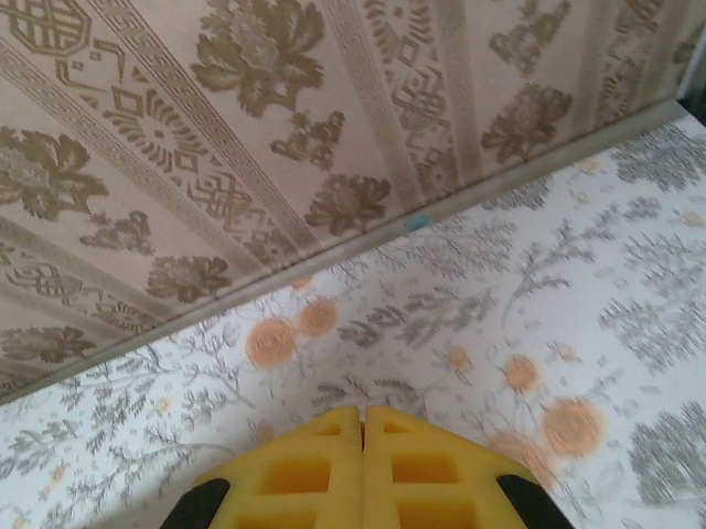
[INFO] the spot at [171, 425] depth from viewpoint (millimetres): 316
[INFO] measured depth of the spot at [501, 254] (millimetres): 296
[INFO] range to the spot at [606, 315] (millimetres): 259
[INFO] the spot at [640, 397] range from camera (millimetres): 235
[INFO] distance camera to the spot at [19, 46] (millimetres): 181
